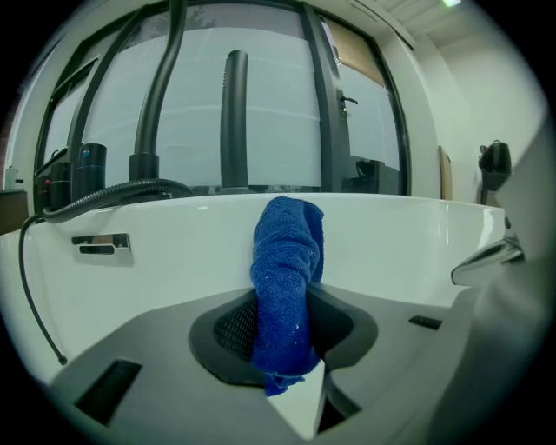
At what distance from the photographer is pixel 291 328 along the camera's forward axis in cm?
7.5

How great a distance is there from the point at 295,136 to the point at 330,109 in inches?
10.26

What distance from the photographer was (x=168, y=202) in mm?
82

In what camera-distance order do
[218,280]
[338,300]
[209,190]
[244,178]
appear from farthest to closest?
[209,190]
[244,178]
[218,280]
[338,300]

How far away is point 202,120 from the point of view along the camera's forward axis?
18.16 inches

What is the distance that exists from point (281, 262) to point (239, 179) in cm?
8.1

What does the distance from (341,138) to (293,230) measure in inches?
31.17

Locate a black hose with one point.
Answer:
[114, 193]

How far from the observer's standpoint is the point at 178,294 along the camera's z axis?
8.2 centimetres

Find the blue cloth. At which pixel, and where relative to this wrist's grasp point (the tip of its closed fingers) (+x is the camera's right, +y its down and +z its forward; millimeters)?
[284,279], offset (-4, -13, -23)

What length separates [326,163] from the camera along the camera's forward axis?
0.636 meters

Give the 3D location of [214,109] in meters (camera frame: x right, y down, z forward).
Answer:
(-0.303, -0.525, 0.463)

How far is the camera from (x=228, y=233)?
0.094m

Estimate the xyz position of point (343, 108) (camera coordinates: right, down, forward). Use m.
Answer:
(0.376, -0.665, 0.573)

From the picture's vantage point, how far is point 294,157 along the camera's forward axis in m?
0.614

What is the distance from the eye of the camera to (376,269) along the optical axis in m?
0.142

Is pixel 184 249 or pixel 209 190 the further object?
pixel 209 190

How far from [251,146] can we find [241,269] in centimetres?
60.4

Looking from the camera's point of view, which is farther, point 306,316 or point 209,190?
point 209,190

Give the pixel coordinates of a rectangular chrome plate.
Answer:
(102, 245)
